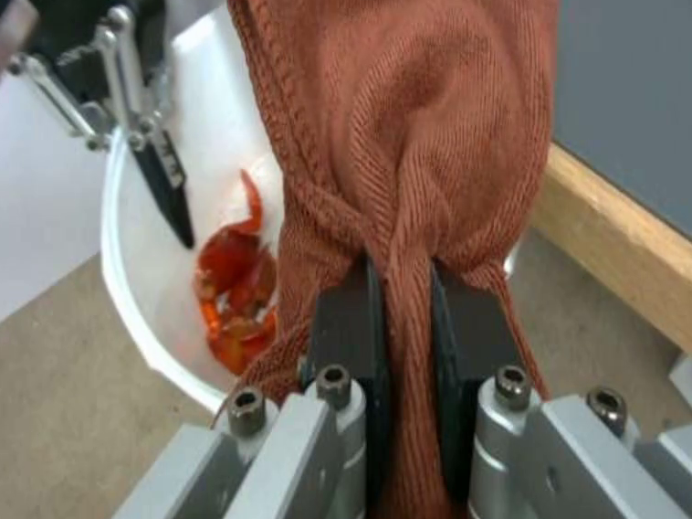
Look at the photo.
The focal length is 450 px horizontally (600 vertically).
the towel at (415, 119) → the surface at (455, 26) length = 30 mm
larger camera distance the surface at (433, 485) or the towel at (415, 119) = the towel at (415, 119)
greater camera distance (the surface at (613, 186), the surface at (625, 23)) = the surface at (625, 23)
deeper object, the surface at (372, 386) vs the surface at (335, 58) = the surface at (335, 58)
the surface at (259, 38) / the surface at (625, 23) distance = 158 mm
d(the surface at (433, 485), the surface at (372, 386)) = 25 mm
